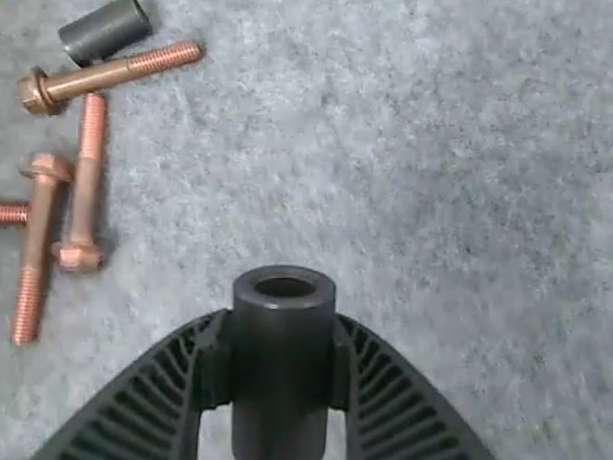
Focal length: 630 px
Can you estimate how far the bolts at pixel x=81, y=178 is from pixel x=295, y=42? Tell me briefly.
Straight-line distance, pixel x=295, y=42 to the bolts at pixel x=81, y=178: 0.104 metres.

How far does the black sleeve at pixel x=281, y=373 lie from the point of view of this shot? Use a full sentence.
From the lens, the black sleeve at pixel x=281, y=373 is about 0.113 metres away.

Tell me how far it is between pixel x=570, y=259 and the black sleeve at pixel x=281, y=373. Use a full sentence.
distance from pixel x=570, y=259 to the black sleeve at pixel x=281, y=373 is roughly 0.155 metres

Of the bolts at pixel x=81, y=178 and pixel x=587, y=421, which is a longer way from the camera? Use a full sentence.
Comparing how far the bolts at pixel x=81, y=178 and pixel x=587, y=421 are from the camera, the farther is the bolts at pixel x=81, y=178.

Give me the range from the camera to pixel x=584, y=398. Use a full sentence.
In this image, the depth of pixel x=584, y=398 is roughly 0.218 metres.

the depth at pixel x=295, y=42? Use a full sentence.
Pixel x=295, y=42 sits 0.264 metres from the camera.

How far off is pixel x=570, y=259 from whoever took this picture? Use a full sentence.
The estimated depth of pixel x=570, y=259 from the camera is 0.229 metres.

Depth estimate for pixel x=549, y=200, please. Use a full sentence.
The range from the camera to pixel x=549, y=200 is 0.235 metres.

